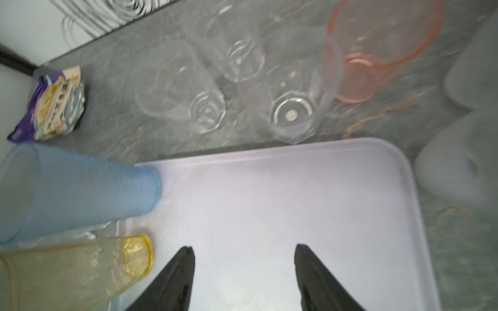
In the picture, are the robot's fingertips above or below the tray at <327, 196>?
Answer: below
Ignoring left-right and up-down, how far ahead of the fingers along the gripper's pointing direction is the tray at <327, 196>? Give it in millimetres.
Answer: roughly 92 mm
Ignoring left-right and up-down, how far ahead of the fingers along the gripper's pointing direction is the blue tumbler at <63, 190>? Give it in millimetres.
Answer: roughly 62 mm
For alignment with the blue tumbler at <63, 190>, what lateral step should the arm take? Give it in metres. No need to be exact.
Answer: 0.16 m to the left
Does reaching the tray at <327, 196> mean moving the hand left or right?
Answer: right
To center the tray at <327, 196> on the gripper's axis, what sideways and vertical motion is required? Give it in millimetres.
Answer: 92 mm to the right and 37 mm down
